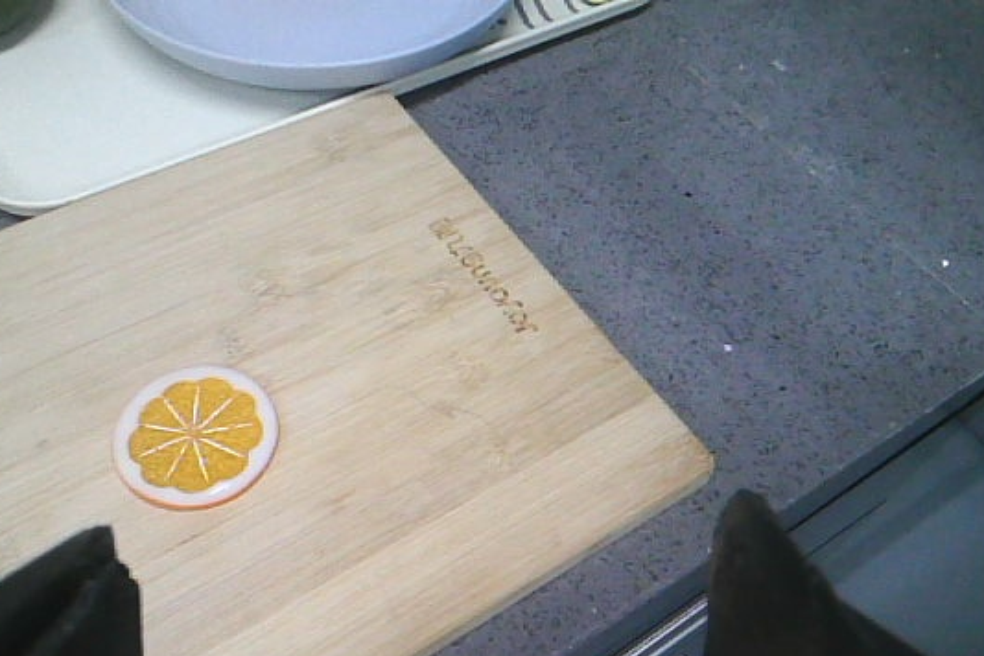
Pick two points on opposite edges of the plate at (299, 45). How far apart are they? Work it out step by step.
True size ~ 15.5 cm
Opposite edges: (153, 45), (474, 45)
Size in pixels = 474 - 153 = 321 px
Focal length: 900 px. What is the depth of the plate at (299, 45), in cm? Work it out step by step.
Depth = focal length * true size / size in pixels = 900 * 15.5 / 321 = 43.5 cm
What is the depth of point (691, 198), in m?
0.418
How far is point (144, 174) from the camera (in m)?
0.397
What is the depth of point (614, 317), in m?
0.379
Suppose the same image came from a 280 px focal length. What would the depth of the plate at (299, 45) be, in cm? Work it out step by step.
Depth = focal length * true size / size in pixels = 280 * 15.5 / 321 = 13.5 cm
